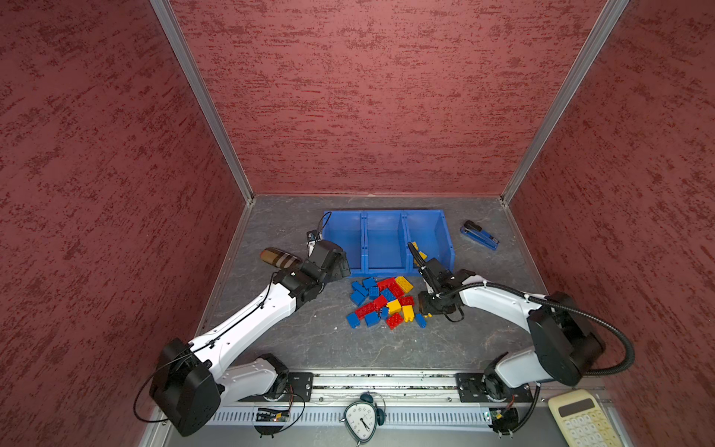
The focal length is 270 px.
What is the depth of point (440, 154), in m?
1.083
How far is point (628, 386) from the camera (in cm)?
69.3
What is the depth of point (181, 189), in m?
0.829
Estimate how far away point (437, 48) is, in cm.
78.9
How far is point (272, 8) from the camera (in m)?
0.725
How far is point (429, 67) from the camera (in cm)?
83.1
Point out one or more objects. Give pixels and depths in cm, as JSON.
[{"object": "plaid glasses case", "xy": [276, 257], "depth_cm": 99.0}, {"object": "red lego brick", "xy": [393, 322], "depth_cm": 86.2}, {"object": "heart-shaped white clock", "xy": [361, 418], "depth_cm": 68.1}, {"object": "aluminium rail frame", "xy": [406, 409], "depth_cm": 73.7}, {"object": "blue black stapler", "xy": [473, 231], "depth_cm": 107.6}, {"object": "long red lego", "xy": [391, 284], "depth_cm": 94.5}]
